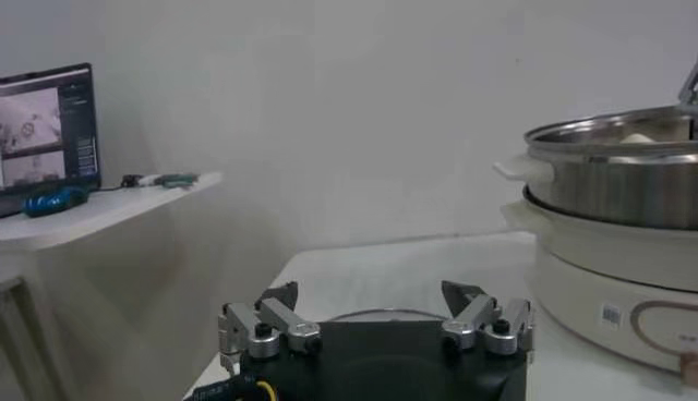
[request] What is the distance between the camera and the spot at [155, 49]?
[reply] About 75.2 cm.
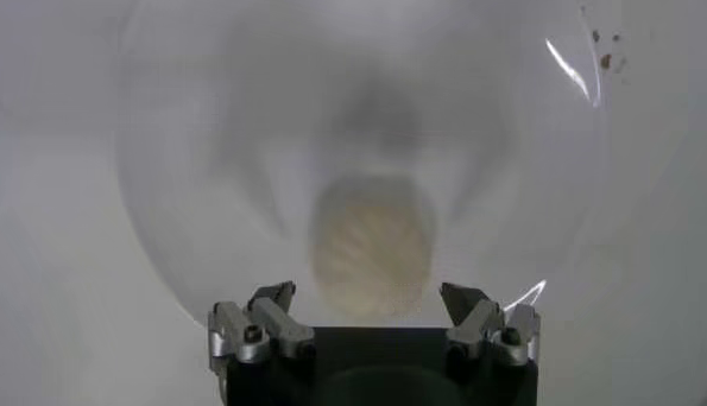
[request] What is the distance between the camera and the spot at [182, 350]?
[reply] About 26.8 cm.
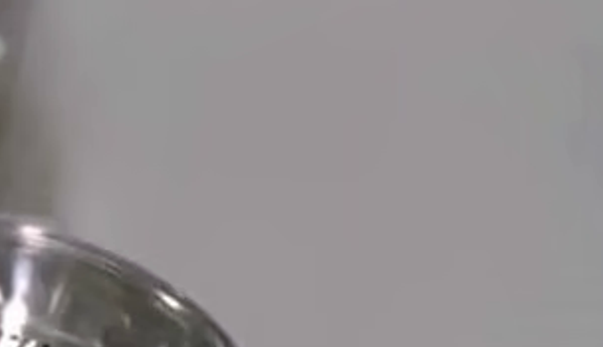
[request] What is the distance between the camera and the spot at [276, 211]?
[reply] About 60.3 cm.
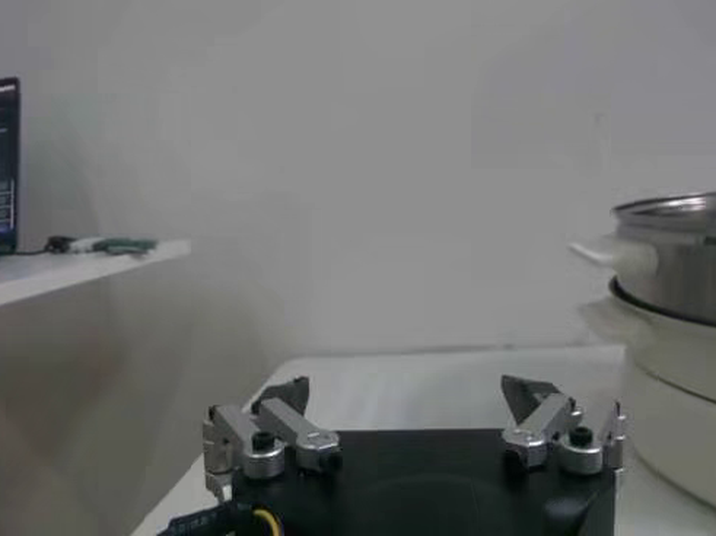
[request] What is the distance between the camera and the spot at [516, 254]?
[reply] About 69.0 cm.
